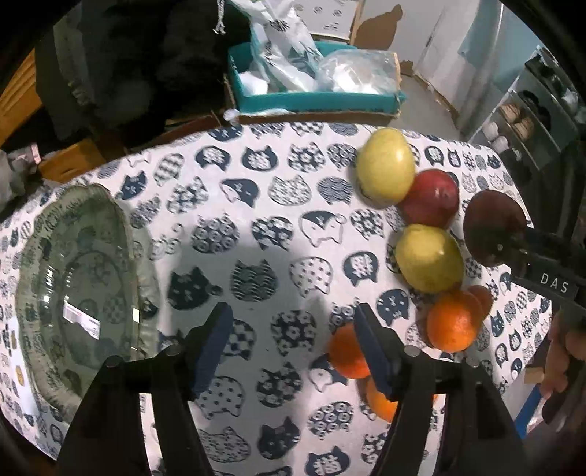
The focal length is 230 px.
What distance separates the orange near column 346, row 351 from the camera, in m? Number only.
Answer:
0.148
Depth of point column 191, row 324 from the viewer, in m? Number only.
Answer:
0.155
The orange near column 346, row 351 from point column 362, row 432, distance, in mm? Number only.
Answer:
93
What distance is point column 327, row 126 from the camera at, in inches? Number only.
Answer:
9.6
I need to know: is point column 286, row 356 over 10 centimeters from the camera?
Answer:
yes
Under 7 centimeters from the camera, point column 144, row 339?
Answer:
no
